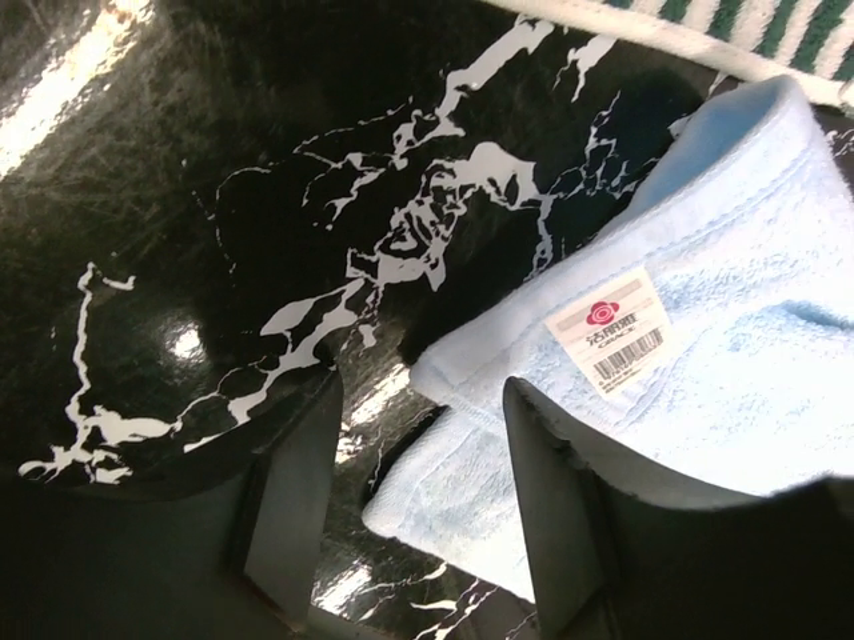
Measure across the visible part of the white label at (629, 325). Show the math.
True size ≈ 3.0 cm
Opposite edges: (574, 361), (661, 305)
Apparent size = √((661 − 574)² + (361 − 305)²) = 103 px
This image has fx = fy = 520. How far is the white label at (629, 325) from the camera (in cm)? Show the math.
Depth = focal length × true size / apparent size = 520 × 3.0 / 103 = 15.1 cm
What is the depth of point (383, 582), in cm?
20.2
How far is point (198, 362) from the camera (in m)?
0.138
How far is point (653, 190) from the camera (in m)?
0.139
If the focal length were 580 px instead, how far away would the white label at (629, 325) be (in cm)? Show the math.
Depth = focal length × true size / apparent size = 580 × 3.0 / 103 = 16.9 cm
